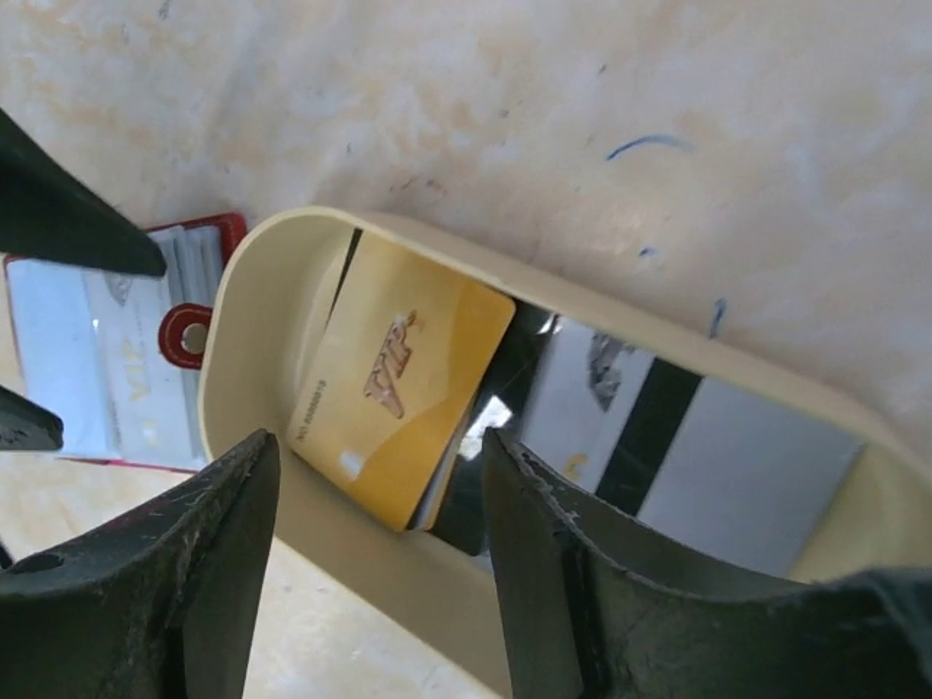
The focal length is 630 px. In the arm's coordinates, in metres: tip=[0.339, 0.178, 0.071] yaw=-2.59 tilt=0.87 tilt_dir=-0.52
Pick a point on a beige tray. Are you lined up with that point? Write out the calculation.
Beige tray: pixel (891, 524)
Spot straight below the gripper: (454, 407)
Offset right in the image ≈ 0.108 m
Offset up in the image ≈ -0.019 m
Image right, in the arm's axes = (cos(yaw), sin(yaw)) = (cos(-2.59), sin(-2.59)) = (-0.852, -0.524)
Image up, in the arm's axes = (-sin(yaw), cos(yaw)) = (0.524, -0.852)
Move = offset right × image right + offset up × image up = 0.108 × (-0.852, -0.524) + (-0.019) × (0.524, -0.852) = (-0.102, -0.040) m
New position = tip + move = (0.339, 0.178) + (-0.102, -0.040) = (0.237, 0.138) m
Length of the move = √((-0.102)² + (-0.040)²) = 0.110 m
Lined up (within 0.02 m)? 0.110 ≥ 0.02, so no
